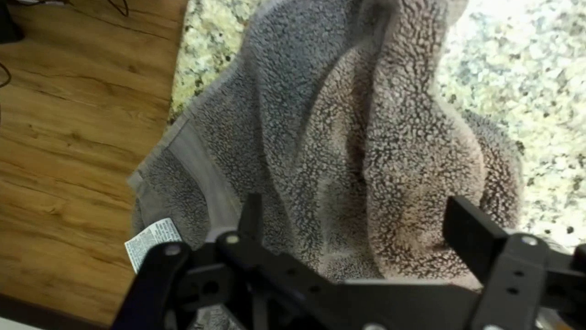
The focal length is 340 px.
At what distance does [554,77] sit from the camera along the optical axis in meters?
0.244

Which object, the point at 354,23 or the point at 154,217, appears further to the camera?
the point at 154,217

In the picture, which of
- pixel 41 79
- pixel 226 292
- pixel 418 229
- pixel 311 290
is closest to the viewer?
pixel 311 290

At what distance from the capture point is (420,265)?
211 millimetres

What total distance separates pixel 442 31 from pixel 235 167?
16.4 cm

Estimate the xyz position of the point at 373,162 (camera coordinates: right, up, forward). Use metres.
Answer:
(0.046, 0.002, 0.192)

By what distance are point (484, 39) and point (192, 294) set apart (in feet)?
0.820

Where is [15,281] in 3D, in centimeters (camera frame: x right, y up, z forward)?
(-118.9, -49.3, 144.2)

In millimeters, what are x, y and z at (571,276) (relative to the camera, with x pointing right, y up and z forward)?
(91, -36, 110)

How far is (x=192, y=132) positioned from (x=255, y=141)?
0.054m

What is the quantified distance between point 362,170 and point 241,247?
4.70 inches

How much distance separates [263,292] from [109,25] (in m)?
1.234

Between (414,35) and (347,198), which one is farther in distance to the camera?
(347,198)

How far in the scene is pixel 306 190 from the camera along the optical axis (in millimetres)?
220

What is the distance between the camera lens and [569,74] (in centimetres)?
24.2

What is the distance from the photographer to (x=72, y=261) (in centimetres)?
138.3

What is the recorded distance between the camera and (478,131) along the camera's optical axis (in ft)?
0.800

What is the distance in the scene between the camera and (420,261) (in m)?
0.211

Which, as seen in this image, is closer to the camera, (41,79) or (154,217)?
(154,217)

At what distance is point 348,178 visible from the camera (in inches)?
8.42

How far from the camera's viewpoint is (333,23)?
22.5 cm

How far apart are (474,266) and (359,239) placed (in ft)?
0.310

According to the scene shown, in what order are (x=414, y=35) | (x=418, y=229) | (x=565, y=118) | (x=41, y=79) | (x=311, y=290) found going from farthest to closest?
1. (x=41, y=79)
2. (x=565, y=118)
3. (x=418, y=229)
4. (x=414, y=35)
5. (x=311, y=290)
